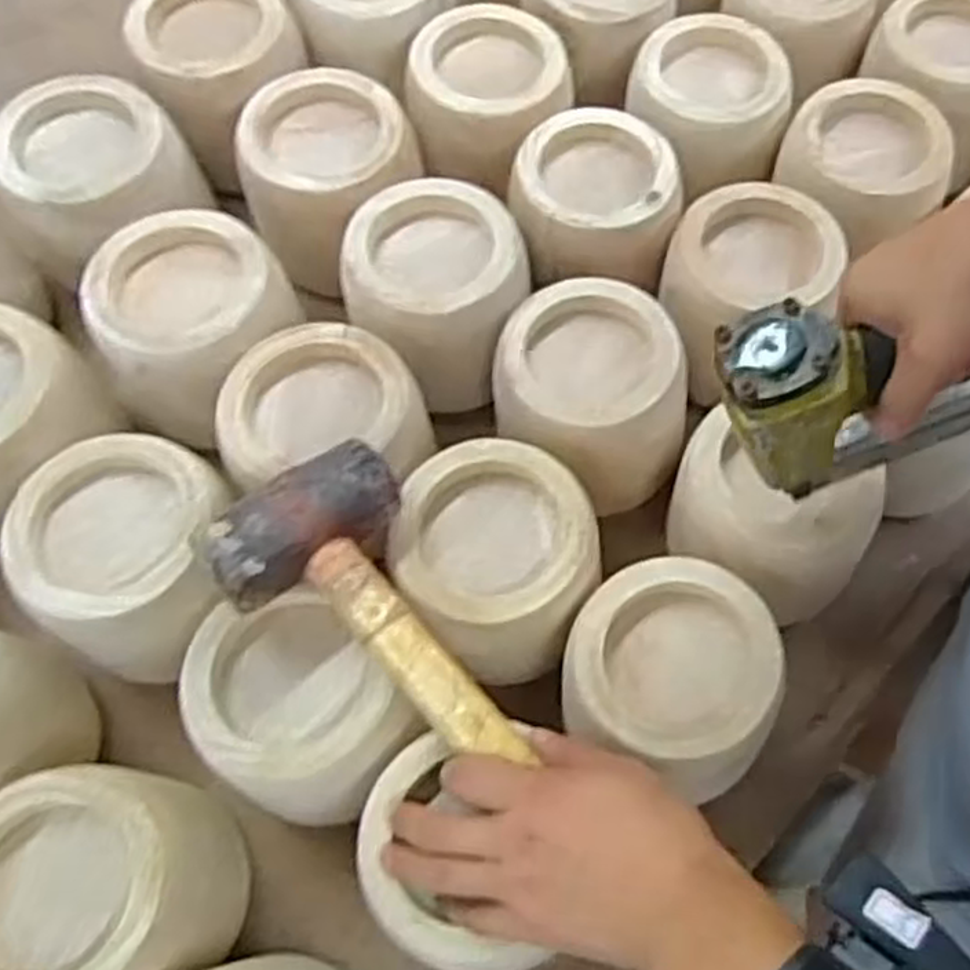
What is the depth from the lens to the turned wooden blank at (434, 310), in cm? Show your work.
Edges: (437, 178), (437, 414)
Physical span across the view ~ 17.7 cm
Apparent span = 414 - 178 = 236 px
Focal length ~ 990 px
Depth = focal length * physical span / apparent span = 990 * 17.7 / 236 = 74.2 cm
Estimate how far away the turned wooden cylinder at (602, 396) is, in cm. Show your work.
Edges: (602, 277), (602, 517)
Physical span across the view ~ 17.0 cm
Apparent span = 517 - 277 = 240 px
Depth = focal length * physical span / apparent span = 990 * 17.0 / 240 = 70.1 cm
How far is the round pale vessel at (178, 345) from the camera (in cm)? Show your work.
Edges: (246, 225), (120, 402)
Physical span across the view ~ 15.8 cm
Apparent span = sqrt((246 - 120)**2 + (402 - 225)**2) = 217 px
Depth = focal length * physical span / apparent span = 990 * 15.8 / 217 = 72.1 cm
